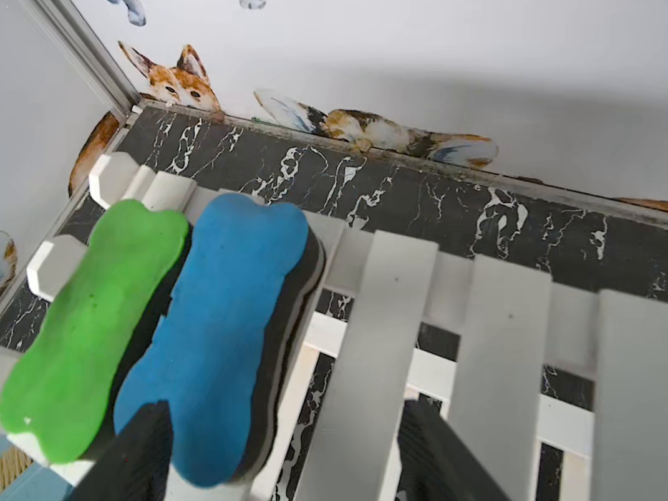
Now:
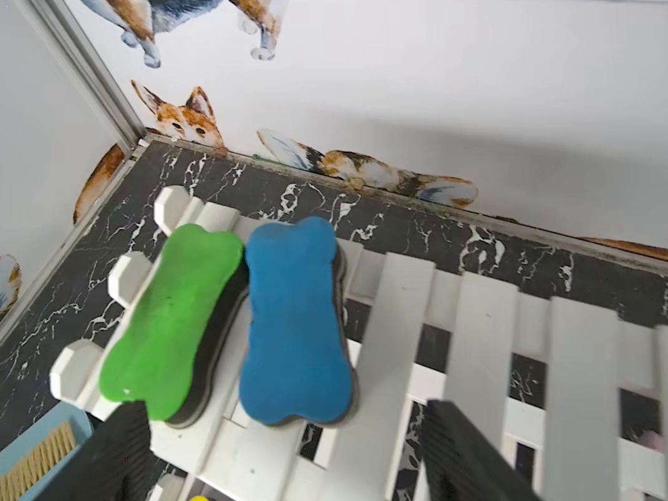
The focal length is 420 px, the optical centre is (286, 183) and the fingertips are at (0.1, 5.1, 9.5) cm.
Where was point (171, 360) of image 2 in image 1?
[85, 379]
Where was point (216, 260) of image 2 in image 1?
[154, 247]
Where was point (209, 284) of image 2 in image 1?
[142, 280]
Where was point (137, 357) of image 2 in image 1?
[45, 374]
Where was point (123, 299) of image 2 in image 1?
[47, 295]
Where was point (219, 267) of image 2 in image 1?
[156, 257]
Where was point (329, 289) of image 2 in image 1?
[273, 292]
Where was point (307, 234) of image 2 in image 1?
[269, 211]
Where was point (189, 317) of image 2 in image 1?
[113, 322]
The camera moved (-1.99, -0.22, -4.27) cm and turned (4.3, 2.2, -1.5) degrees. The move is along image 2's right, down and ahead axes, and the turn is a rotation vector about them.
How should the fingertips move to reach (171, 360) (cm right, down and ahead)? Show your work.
Same point in image 1: (85, 379)
Lens distortion: small
With the camera's turn undone = (85, 379) rotated by (-4.3, -2.2, 1.5) degrees = (51, 417)
Shift in x = 51 - 171 = -120 px
Pixels from centre = 51 - 286 = -235 px
Depth = (focal length × move right - pixels from centre × move ahead) / shift = (420 × (-1.99) - (-235) × (-4.27)) / (-120) = (-835.8 - 1003.45) / (-120) = -1839.25 / (-120) = 15.3 cm
Right of the camera ≈ -4.2 cm
Down from the camera ≈ 6.0 cm
Offset = (right, down, depth) - fingertips = (-4.2, 6.0, 15.3) - (0.1, 5.1, 9.5) = (-4.3, 0.9, 5.8) cm
Would the fingertips close on that exact spot? no
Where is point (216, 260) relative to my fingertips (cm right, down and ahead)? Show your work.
Same point in image 1: (154, 247)
Lens distortion: small
With the camera's turn undone = (154, 247) rotated by (-4.3, -2.2, 1.5) degrees = (132, 277)
Shift in x = 132 - 216 = -84 px
Pixels from centre = 132 - 286 = -154 px
Depth = (focal length × move right - pixels from centre × move ahead) / shift = (420 × (-1.99) - (-154) × (-4.27)) / (-84) = (-835.8 - 657.58) / (-84) = -1493.38 / (-84) = 17.8 cm
Right of the camera ≈ -3.0 cm
Down from the camera ≈ 3.0 cm
Offset = (right, down, depth) - fingertips = (-3.0, 3.0, 17.8) - (0.1, 5.1, 9.5) = (-3.1, -2.1, 8.3) cm
Would the fingertips close on that exact spot? no
